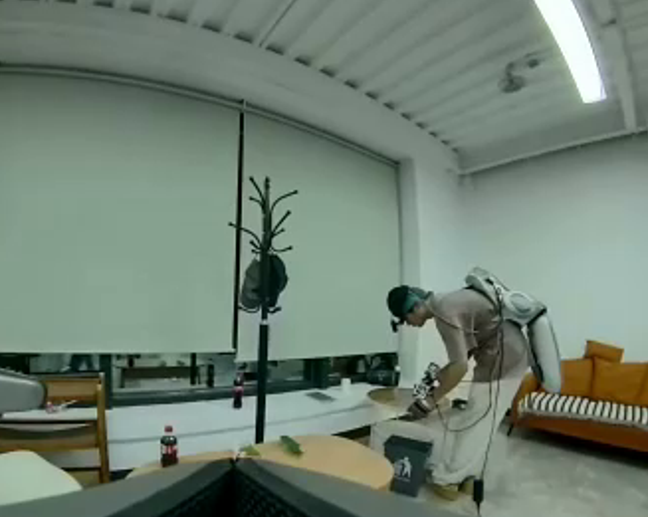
1. What's the distance to the point at 302,432 from the camera position? Report lengths in metres.
Depth: 1.92 m.
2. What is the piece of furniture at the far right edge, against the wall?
An orange sofa
3. Figure out whether the point at 339,129 or the coffee table @ 325,458 is nearer the camera.
It's the coffee table @ 325,458.
4. What's the range from the camera to the point at 395,119? Report lengths in metres.
The camera is 2.96 m from the point at 395,119.
5. Give me the direct distance from the coffee table @ 325,458 to the point at 329,399. Report lengths in metres.
~1.10 m
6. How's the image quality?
Soft and low-res, with a greenish tint
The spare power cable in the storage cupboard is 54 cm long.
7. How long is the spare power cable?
54 cm
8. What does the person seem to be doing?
They're bending over and reaching down near a small bin, maybe tidying up or handling rubbish.
